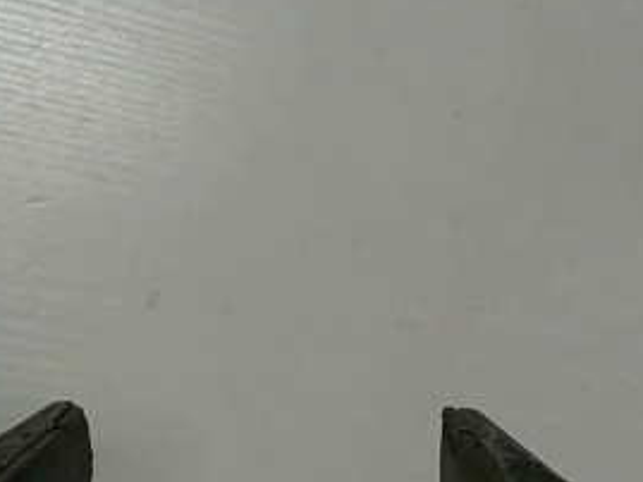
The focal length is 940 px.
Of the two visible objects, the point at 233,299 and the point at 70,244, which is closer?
the point at 70,244

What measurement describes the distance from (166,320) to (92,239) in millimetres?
36

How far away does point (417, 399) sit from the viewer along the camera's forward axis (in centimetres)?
36.1

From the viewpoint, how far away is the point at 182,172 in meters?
0.307

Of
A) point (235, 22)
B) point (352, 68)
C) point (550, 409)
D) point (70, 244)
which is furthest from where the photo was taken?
point (550, 409)

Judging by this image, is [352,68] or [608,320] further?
[608,320]

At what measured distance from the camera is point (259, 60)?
12.57 inches

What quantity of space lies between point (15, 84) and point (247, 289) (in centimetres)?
10.0

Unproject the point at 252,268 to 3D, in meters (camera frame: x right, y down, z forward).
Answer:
(-0.024, 0.010, 0.322)

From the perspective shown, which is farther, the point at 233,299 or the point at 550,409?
the point at 550,409

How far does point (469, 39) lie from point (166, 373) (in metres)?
0.170

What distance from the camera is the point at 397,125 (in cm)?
34.9

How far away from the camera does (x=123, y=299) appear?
0.299 metres

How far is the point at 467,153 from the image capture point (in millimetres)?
366

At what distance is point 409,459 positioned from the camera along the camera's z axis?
361 millimetres

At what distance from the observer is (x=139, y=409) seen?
0.304 meters

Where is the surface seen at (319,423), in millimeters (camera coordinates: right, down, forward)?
(-1, 67, 339)

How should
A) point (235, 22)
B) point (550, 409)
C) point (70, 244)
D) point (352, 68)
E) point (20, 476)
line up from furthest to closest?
point (550, 409), point (352, 68), point (235, 22), point (70, 244), point (20, 476)

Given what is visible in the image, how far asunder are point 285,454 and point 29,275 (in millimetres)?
112

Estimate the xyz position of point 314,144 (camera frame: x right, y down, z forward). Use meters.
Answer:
(-0.003, -0.033, 0.332)

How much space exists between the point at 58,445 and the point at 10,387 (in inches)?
6.52

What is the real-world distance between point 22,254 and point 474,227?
0.572 ft

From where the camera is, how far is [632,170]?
1.355 feet
